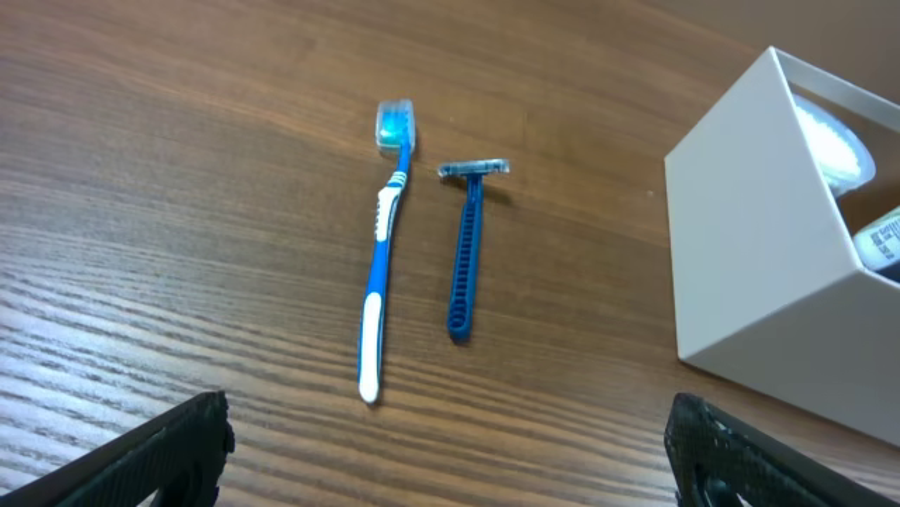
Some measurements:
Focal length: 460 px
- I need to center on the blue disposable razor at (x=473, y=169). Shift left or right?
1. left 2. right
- 2.
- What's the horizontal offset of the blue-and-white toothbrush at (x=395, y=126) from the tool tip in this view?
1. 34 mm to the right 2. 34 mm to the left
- 2.
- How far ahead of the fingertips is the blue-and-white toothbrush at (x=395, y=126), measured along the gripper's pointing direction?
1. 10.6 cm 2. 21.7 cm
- 2.
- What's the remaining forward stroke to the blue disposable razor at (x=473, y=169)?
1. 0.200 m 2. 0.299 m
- 1.
